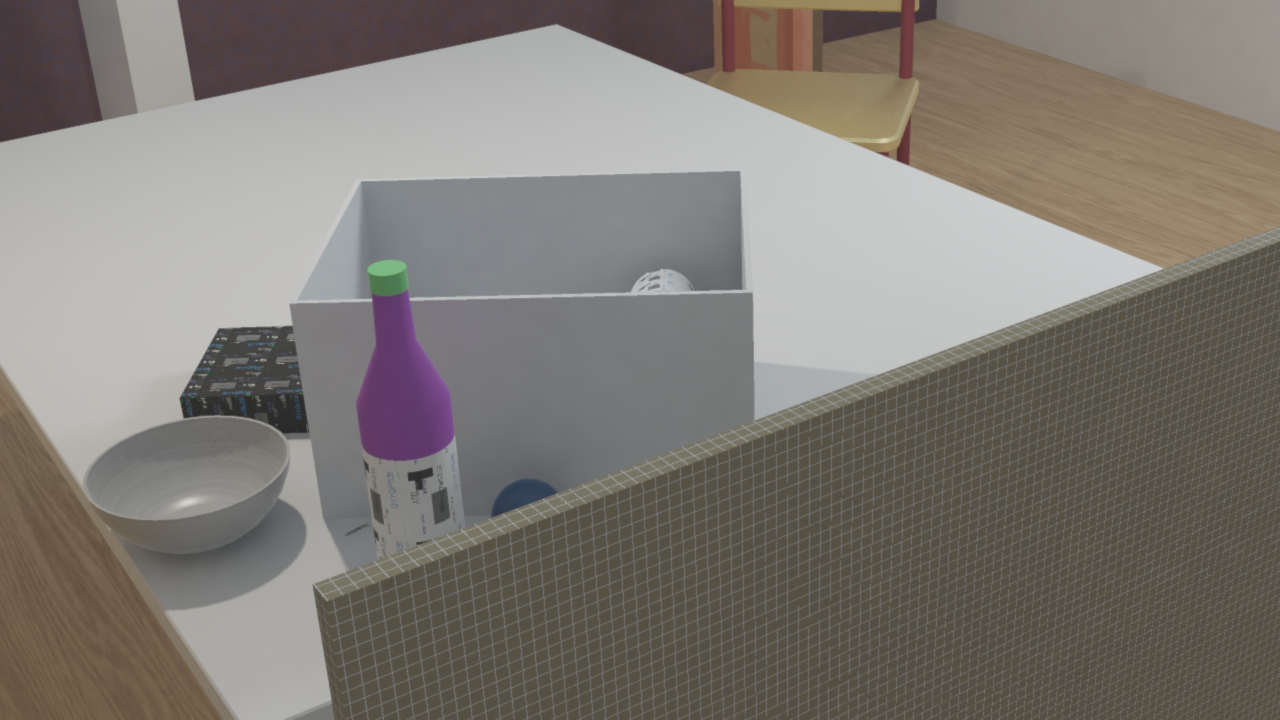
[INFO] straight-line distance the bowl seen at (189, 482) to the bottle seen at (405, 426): 0.4 meters
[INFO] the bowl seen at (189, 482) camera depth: 1.5 meters
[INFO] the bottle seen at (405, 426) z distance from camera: 1.3 meters
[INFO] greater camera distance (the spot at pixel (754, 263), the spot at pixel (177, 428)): The spot at pixel (754, 263)
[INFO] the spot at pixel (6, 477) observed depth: 3.0 meters
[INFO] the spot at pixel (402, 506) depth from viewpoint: 1.3 meters
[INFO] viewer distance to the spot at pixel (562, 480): 1.5 meters
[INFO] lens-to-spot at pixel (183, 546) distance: 1.4 meters
